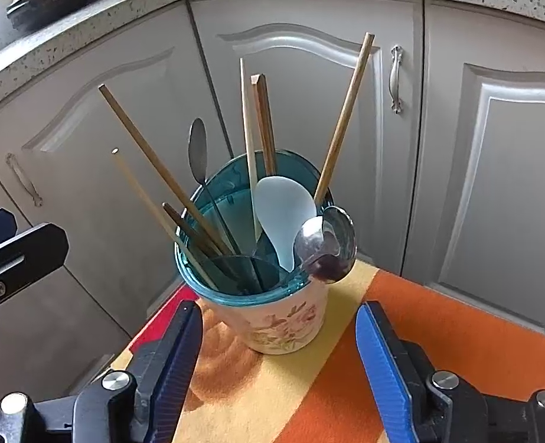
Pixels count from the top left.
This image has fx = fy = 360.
I'd like the distance from the camera to the spot at pixel 337,318. Answer in millimetres. Use a full sentence.
The camera sees the spot at pixel 337,318 at a depth of 334 mm.

Does the spot at pixel 446,77 lie farther from the camera than the spot at pixel 297,417? Yes or no?
Yes.

Checking: how far is the spot at pixel 338,141 from my camera right now, in millimetres? Use a full sentence.
The z-distance from the camera to the spot at pixel 338,141 is 232 mm.

Verify: the spot at pixel 329,339 has smaller depth from the camera than the spot at pixel 400,236. Yes or no?
Yes.

Tell me if the spot at pixel 460,411 is nearer to the camera than 100 mm. Yes or no?
Yes.

The spot at pixel 337,318 to the spot at pixel 329,339, how far, in millimetres? Use a full sentence.
The real-world distance between the spot at pixel 337,318 and the spot at pixel 329,339 is approximately 24 mm.

Distance, the spot at pixel 338,141 to the spot at pixel 460,411, in millimetres? Use a full sentence.
A straight line from the spot at pixel 338,141 to the spot at pixel 460,411 would be 194 mm long.

